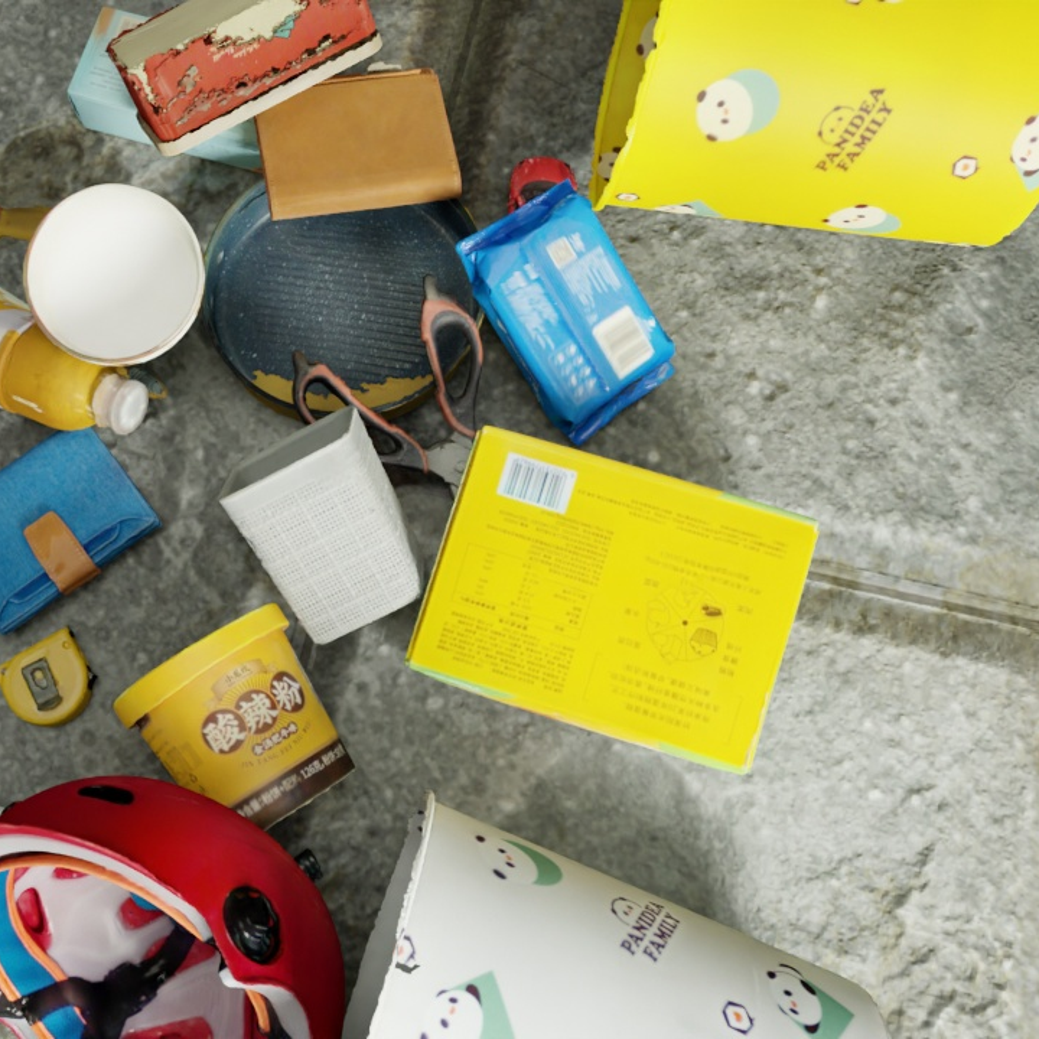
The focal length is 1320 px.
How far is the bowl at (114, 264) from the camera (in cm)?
85.2
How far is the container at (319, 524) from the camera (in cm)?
82.7
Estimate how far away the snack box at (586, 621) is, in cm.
80.6
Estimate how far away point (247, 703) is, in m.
0.753
